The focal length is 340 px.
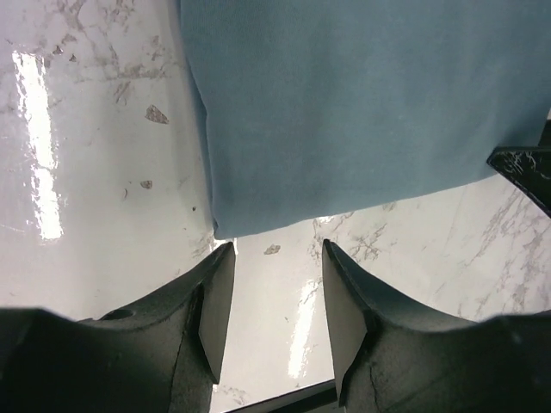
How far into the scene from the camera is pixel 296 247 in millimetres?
222

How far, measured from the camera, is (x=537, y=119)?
0.235 m

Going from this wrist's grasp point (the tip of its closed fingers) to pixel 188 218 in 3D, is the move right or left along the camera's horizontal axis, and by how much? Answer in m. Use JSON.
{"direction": "left", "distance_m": 0.048}

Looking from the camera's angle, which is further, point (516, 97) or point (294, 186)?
point (516, 97)

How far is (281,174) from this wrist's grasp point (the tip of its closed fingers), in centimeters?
4.3

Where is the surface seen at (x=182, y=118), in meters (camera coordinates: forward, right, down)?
(0.161, -0.046, -0.043)

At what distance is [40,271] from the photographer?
15.9 centimetres

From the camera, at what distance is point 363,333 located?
7.5 cm

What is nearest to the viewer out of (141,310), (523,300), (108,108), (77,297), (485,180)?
(141,310)

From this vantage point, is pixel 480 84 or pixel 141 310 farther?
pixel 480 84

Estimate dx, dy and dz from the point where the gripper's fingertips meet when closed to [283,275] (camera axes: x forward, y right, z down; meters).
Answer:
(0.077, 0.004, 0.027)

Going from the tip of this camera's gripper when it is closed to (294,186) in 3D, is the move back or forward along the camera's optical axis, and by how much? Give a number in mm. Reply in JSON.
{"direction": "forward", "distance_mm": 29}

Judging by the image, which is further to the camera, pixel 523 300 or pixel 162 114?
pixel 523 300

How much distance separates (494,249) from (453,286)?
2.26 inches

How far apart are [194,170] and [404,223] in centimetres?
16.6

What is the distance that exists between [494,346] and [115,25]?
0.530 ft

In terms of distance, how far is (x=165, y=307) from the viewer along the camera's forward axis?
78 millimetres

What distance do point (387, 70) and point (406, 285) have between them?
189mm

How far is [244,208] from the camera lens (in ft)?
0.571

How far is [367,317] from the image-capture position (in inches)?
2.86

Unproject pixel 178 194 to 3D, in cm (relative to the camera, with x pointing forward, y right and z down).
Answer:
(17.4, -5.2, -0.7)

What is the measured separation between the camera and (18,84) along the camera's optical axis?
0.426ft

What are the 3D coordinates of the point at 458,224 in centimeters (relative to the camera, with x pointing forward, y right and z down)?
(28.9, 15.4, 1.5)

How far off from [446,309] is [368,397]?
30.6cm

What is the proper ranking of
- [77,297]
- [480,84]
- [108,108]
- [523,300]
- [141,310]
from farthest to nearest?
[523,300] → [480,84] → [77,297] → [108,108] → [141,310]

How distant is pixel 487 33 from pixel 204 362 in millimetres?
229

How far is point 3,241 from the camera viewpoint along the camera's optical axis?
148 millimetres
